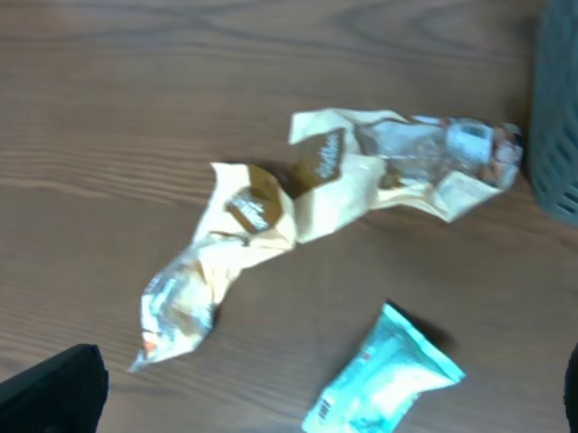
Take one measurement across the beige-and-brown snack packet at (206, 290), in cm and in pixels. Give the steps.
True size: about 18.5 cm
Edges: (170, 357), (270, 174)
Apparent size = sqrt((270 - 170)^2 + (357 - 174)^2) = 209 px
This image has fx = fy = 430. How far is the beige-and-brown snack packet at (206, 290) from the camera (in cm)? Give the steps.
Distance from the camera = focal length * true size / apparent size = 430 * 18.5 / 209 = 38.1 cm
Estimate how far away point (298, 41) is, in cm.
51.0
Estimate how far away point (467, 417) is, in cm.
35.2
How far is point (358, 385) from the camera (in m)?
0.341
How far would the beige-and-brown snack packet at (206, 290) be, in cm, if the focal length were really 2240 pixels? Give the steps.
Distance from the camera = focal length * true size / apparent size = 2240 * 18.5 / 209 = 198.3 cm
